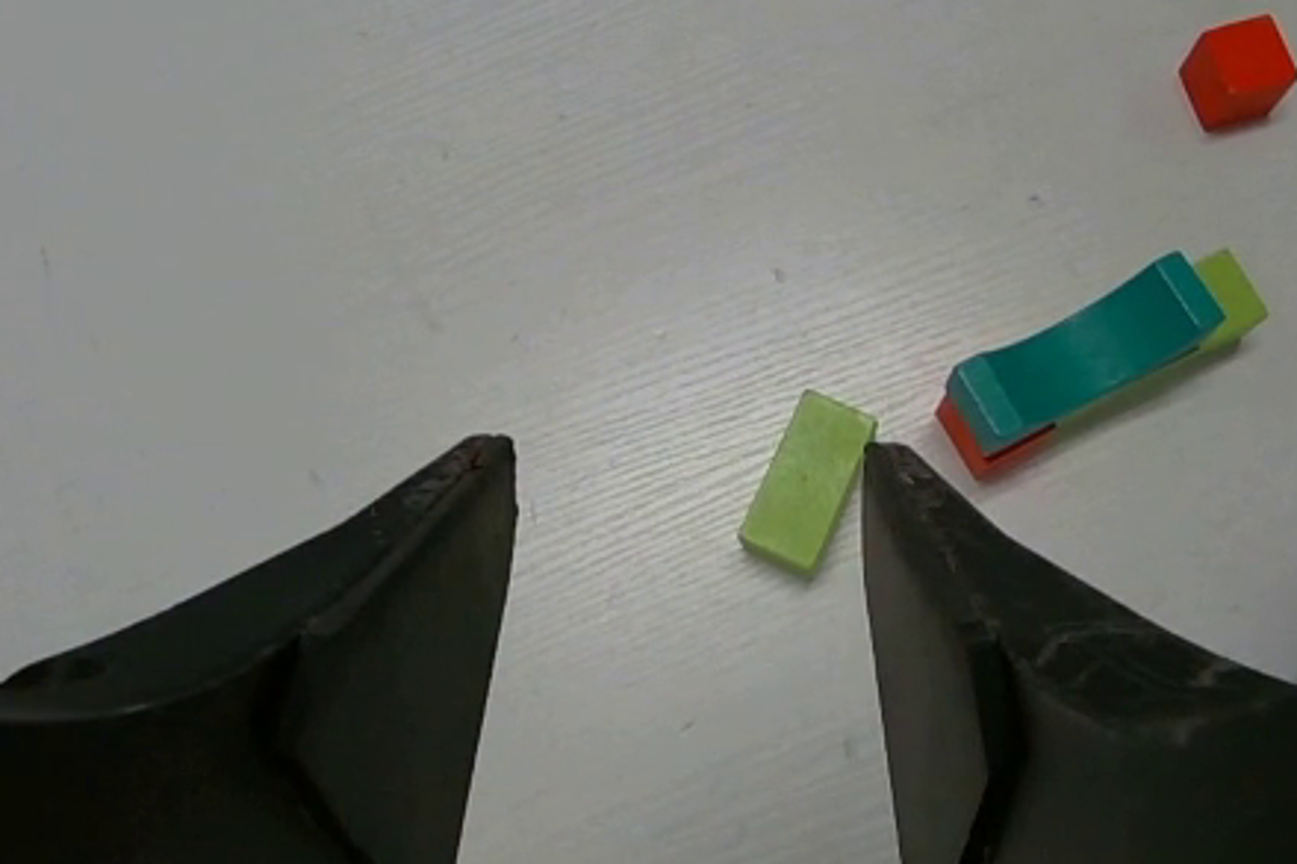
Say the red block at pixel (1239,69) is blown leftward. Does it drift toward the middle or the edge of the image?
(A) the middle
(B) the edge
(A) the middle
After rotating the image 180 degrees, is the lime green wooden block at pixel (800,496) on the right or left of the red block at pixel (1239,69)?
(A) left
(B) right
(B) right
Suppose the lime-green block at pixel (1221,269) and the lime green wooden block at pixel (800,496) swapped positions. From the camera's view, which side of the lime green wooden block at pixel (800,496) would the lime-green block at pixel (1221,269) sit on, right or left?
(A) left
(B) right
(A) left
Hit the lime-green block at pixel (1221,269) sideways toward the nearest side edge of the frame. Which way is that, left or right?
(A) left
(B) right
(B) right
